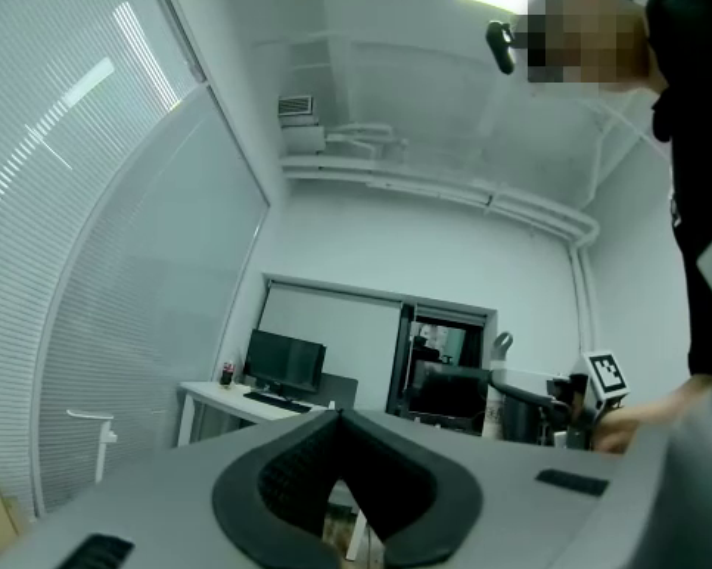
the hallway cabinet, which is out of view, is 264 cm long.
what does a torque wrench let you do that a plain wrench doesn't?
it lets you tighten a bolt to a set amount of torque.
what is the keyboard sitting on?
the white desk
The surface at [367, 363] further away than the surface at [161, 226]? True or false?
true
Quick sanity check: the surface at [440, 283] more than 4 metres out from the camera? True or false?
false
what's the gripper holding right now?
nothing, it's empty
Which is nearer in depth, the surface at [282, 211] or the surface at [301, 372]? Reply in plain English.
Pretty sure it's the surface at [301, 372].
Give me the range from the camera to the spot at [226, 400]. Reply in plain English.
I'd say 0.99 metres.
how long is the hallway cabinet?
the hallway cabinet is 264 cm long.
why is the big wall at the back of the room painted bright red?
it isn't red, it's a pale whitish colour
